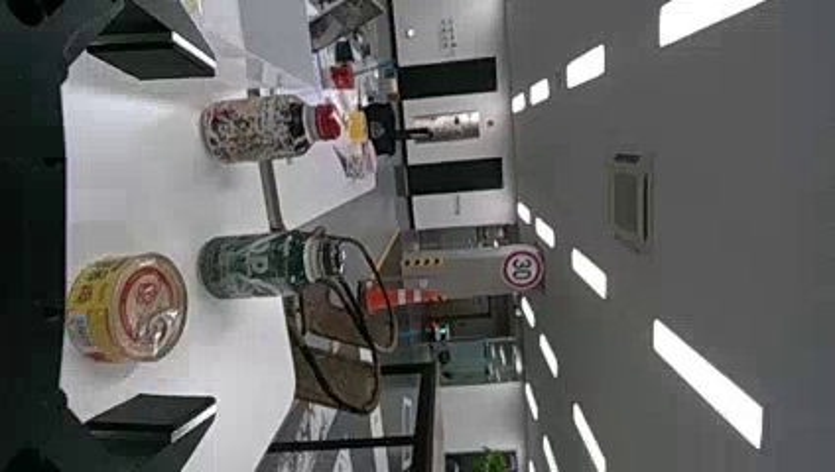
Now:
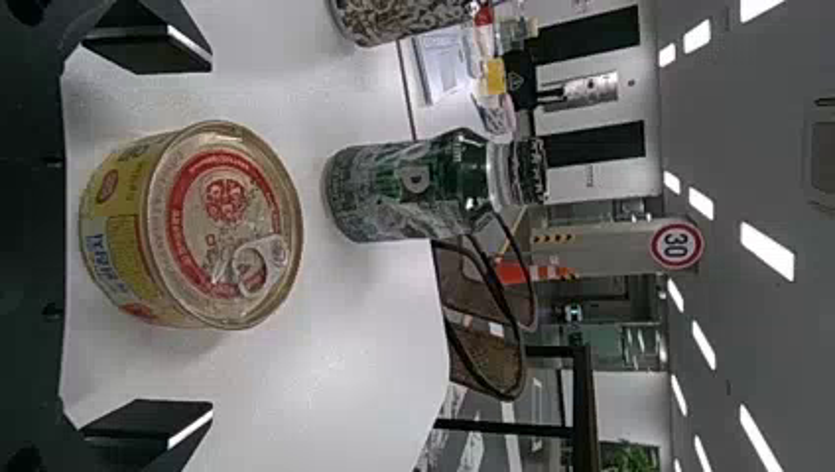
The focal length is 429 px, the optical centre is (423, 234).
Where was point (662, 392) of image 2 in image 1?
[518, 400]
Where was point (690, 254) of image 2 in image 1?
[533, 277]
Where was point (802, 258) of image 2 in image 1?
[612, 279]
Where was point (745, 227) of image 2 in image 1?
[575, 252]
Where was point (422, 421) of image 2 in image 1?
[270, 424]
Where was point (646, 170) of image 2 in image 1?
[505, 200]
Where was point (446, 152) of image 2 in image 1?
[279, 249]
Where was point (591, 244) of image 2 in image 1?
[454, 269]
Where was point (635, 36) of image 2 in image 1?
[493, 83]
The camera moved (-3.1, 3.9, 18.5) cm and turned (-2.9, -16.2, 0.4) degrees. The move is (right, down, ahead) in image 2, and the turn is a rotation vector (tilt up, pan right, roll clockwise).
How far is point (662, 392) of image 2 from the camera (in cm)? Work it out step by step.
In image 1: (518, 400)
Lens distortion: small
Corrected for the turn = (518, 400) rotated by (2.9, 16.2, -0.4) degrees = (656, 391)
Shift in x = 656 - 662 = -6 px, too small to triangulate
Depth: about 701.9 cm
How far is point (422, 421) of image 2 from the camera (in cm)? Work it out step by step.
In image 1: (270, 424)
Lens distortion: small
Corrected for the turn = (270, 424) rotated by (2.9, 16.2, -0.4) degrees = (400, 389)
Shift in y = 389 - 421 = -32 px
Pixels from centre = 389 - 234 = 155 px
Depth = (focal length * move down - pixels from centre * move ahead) / shift = (429 * 3.9 - 155 * 18.5) / (-32) = (1673.1 - 2867.5) / (-32) = -1194.4 / (-32) = 37.3 cm
